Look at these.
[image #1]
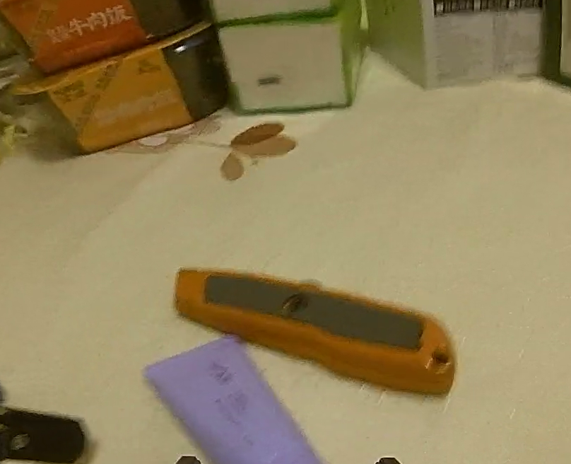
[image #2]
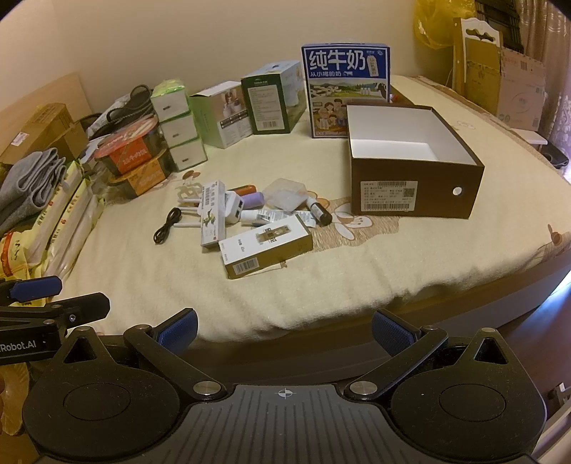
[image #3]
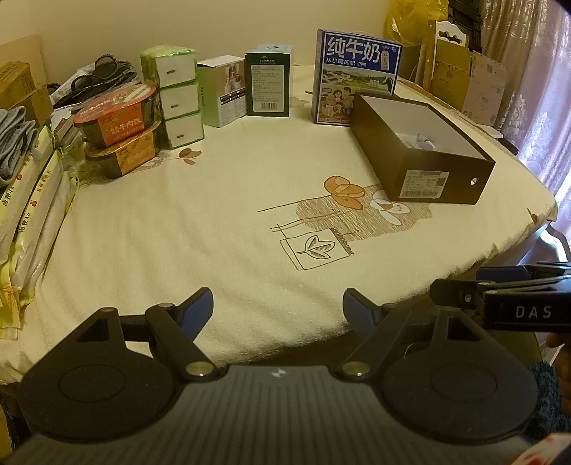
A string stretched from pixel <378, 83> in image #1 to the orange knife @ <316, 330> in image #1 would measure 12.2 inches.
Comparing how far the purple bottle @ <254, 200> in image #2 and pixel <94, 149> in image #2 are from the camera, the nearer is the purple bottle @ <254, 200> in image #2.
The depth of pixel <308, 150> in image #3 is 24.5 inches.
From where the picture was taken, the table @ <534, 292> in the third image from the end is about 9.1 inches away.
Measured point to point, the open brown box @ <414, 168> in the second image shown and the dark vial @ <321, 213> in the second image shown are 7.2 inches apart.
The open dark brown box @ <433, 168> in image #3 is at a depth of 16.9 inches.
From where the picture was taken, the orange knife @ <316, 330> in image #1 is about 8.2 inches away.
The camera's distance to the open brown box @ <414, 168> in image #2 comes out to 15.3 inches.
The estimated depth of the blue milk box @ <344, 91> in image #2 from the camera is 24.2 inches.
